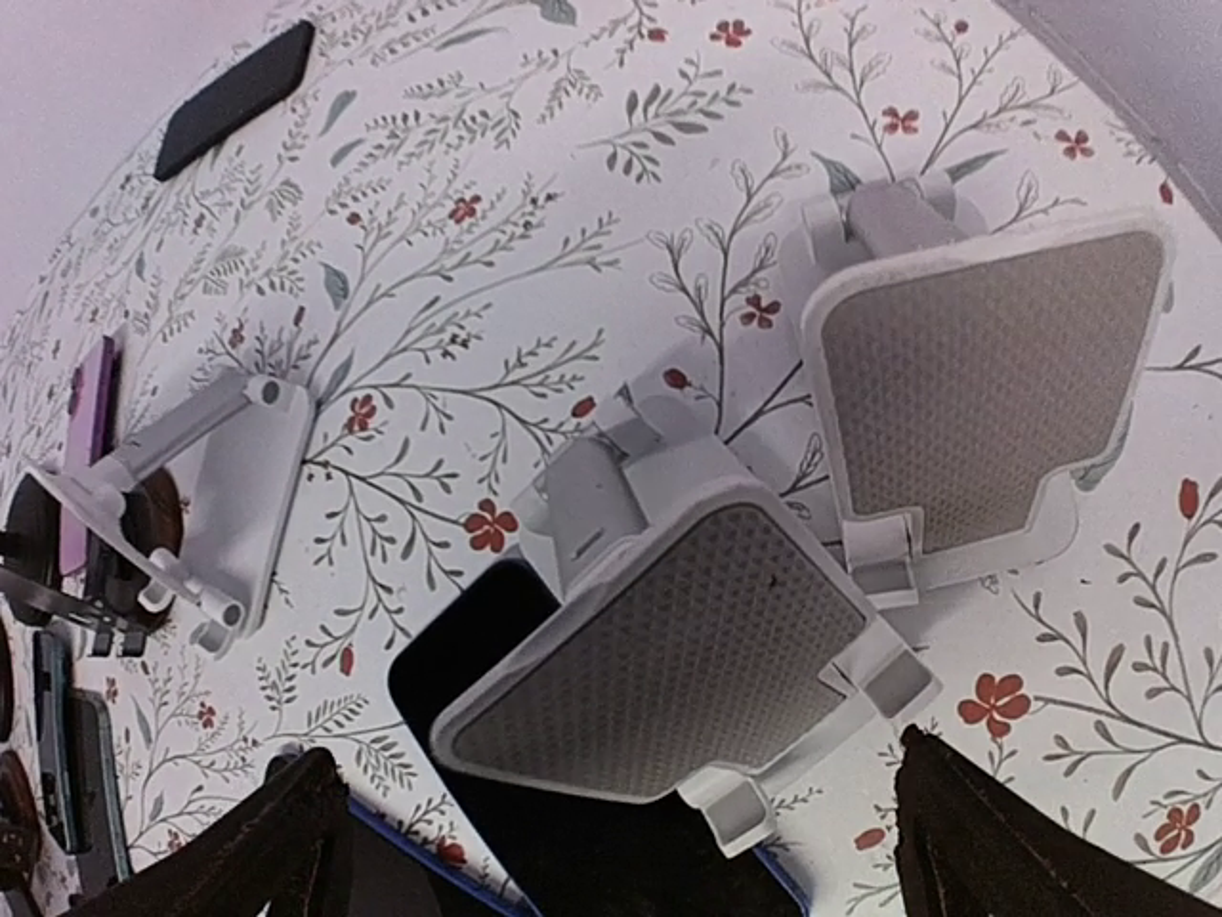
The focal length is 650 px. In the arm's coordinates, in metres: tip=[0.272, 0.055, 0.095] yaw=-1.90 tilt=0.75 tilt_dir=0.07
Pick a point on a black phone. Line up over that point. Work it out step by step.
Black phone: at (270, 75)
Where the gripper would land: (660, 759)
Gap right in the picture ≈ -0.248 m
Gap up in the picture ≈ 0.343 m
Picture right, in the arm's axes = (cos(yaw), sin(yaw)) = (cos(-1.90), sin(-1.90)) = (-0.323, -0.946)
Picture up, in the arm's axes = (-sin(yaw), cos(yaw)) = (0.946, -0.323)
Move = gap right × picture right + gap up × picture up = -0.248 × (-0.323, -0.946) + 0.343 × (0.946, -0.323) = (0.405, 0.124) m
New position = tip + move = (0.272, 0.055) + (0.405, 0.124) = (0.677, 0.179) m
Distance to move = √(0.405² + 0.124²) = 0.424 m
Lined up before the move (within 0.02 m)? 0.424 ≥ 0.02, so no
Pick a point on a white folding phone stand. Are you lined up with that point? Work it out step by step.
White folding phone stand: at (231, 444)
Where the gripper would land: (660, 759)
Gap right in the picture ≈ -0.209 m
Gap up in the picture ≈ 0.100 m
Picture right, in the arm's axes = (cos(yaw), sin(yaw)) = (cos(-1.90), sin(-1.90)) = (-0.323, -0.946)
Picture up, in the arm's axes = (-sin(yaw), cos(yaw)) = (0.946, -0.323)
Move = gap right × picture right + gap up × picture up = -0.209 × (-0.323, -0.946) + 0.100 × (0.946, -0.323) = (0.162, 0.165) m
New position = tip + move = (0.272, 0.055) + (0.162, 0.165) = (0.434, 0.220) m
Distance to move = √(0.162² + 0.165²) = 0.231 m
Lined up (within 0.02 m)? 0.231 ≥ 0.02, so no
